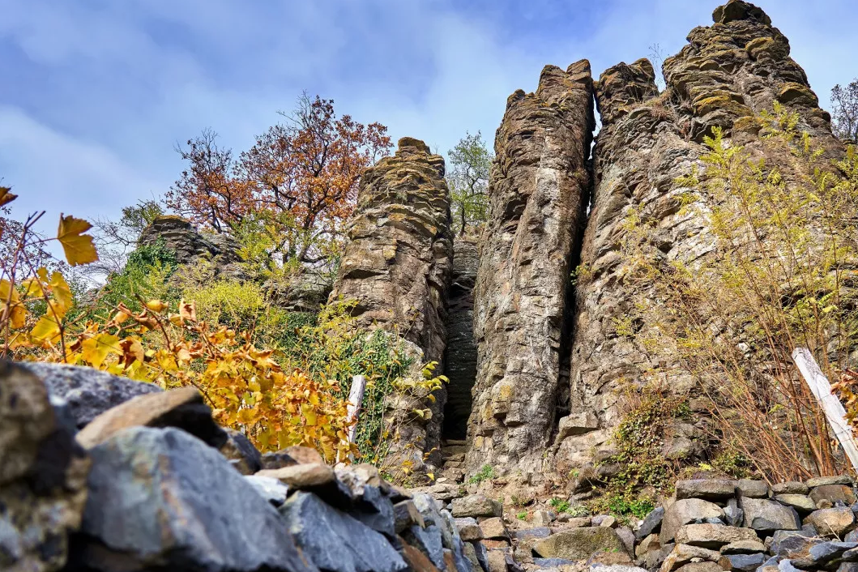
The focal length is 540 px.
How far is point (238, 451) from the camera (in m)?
1.575
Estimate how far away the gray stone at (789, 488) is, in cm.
463.3
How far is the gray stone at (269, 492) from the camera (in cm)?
139.4
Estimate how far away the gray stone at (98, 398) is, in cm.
122.0
